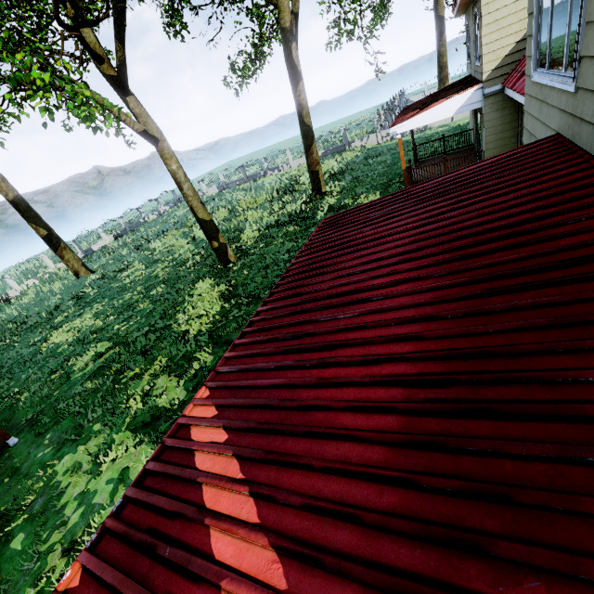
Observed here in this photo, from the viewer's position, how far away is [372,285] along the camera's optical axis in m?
2.67

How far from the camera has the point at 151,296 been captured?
1458 centimetres

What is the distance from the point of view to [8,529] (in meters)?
6.07

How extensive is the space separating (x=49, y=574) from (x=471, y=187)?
28.6 ft

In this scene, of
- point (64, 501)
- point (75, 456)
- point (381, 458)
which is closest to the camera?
point (381, 458)

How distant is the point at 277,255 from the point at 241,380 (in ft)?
36.9

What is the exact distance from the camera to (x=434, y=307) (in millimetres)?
2076

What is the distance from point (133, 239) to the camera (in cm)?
2945

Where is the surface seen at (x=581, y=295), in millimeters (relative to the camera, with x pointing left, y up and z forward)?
(-1527, 7, 1595)

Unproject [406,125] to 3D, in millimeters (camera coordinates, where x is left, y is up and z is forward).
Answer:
(-4289, 6734, 11680)

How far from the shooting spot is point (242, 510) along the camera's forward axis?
1.51m

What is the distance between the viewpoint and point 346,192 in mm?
18219

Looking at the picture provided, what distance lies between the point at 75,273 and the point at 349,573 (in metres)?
27.8

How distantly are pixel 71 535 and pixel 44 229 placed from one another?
2248 cm

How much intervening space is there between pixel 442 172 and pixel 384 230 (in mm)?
12943

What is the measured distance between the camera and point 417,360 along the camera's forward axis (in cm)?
177

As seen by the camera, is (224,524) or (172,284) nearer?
(224,524)

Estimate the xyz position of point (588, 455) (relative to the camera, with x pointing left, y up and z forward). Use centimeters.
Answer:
(-104, -56, 105)

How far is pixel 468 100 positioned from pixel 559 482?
13271 mm

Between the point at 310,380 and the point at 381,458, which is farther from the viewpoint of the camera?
the point at 310,380

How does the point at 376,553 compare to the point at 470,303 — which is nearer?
the point at 376,553

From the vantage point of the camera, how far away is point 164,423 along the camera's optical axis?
6754 millimetres

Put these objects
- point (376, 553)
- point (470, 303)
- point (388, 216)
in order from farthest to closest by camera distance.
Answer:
1. point (388, 216)
2. point (470, 303)
3. point (376, 553)
